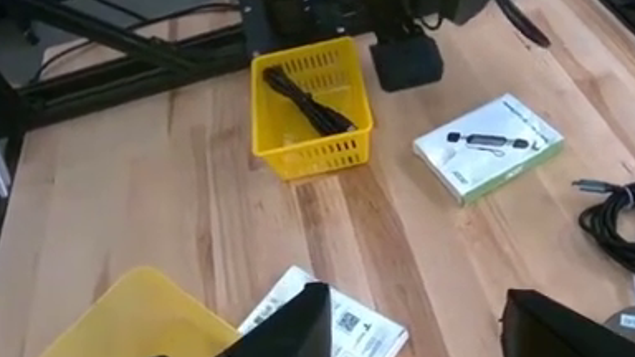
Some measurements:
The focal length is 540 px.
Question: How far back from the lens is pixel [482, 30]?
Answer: 64.5 cm.

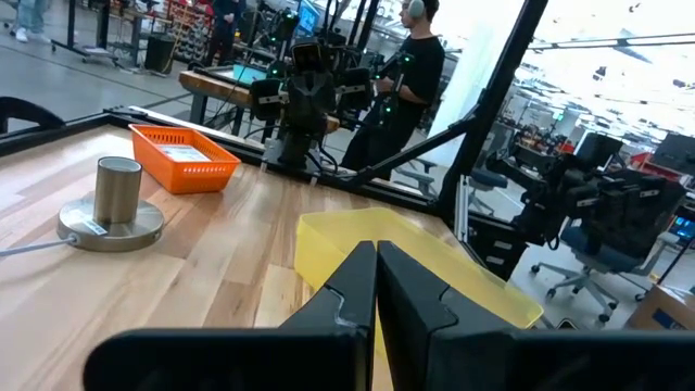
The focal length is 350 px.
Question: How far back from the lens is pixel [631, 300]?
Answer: 336.0 cm.

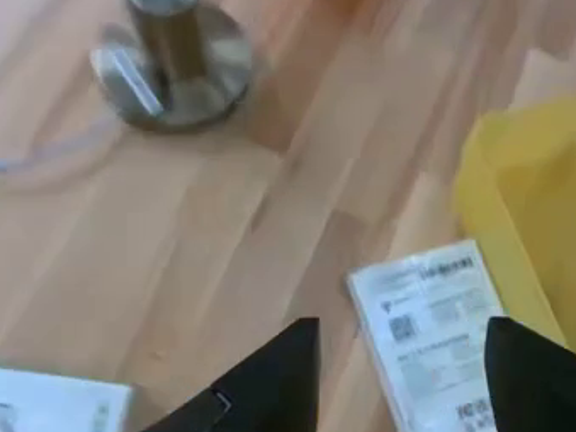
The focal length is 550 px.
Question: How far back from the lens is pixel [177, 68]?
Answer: 35.9 cm.

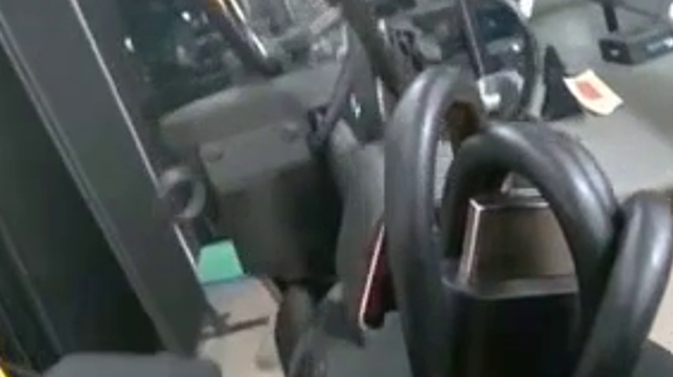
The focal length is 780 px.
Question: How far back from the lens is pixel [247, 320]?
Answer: 329.4 cm.

